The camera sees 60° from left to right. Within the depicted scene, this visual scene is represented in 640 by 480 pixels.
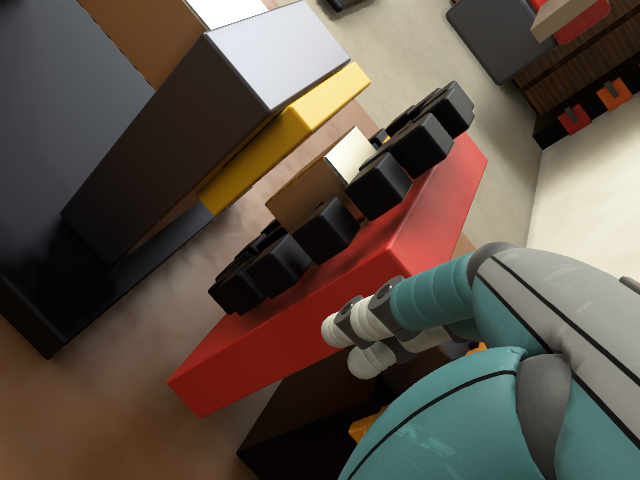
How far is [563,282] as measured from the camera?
88 mm

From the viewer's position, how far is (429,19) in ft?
13.57

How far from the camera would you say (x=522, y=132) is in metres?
4.43

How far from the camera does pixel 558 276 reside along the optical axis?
9.1 cm

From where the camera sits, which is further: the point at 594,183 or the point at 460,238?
the point at 594,183

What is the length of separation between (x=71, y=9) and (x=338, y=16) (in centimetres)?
274.2

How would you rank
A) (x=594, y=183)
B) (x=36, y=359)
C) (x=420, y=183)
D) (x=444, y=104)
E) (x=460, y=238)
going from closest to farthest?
(x=444, y=104) < (x=420, y=183) < (x=36, y=359) < (x=460, y=238) < (x=594, y=183)

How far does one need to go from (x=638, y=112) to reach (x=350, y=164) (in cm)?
416.5

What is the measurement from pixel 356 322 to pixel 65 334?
242mm

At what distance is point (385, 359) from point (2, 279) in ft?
0.84

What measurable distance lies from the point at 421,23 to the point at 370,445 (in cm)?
424.2

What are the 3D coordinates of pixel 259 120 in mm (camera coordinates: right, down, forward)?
(-30, -59, 275)

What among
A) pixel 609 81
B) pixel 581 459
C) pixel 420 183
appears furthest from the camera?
pixel 609 81

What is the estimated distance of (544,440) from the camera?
7.0cm

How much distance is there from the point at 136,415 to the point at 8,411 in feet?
0.26

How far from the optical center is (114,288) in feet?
1.22

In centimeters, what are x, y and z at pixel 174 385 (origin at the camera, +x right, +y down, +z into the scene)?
(-9.5, 9.5, 36.2)

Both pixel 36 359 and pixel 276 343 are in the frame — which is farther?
pixel 36 359

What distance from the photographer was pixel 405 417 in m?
0.08

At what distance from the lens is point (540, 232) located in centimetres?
331.7

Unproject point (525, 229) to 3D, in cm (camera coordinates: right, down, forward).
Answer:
(127.3, -6.5, 342.9)

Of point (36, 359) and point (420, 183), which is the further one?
point (36, 359)

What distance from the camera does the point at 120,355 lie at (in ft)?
1.27
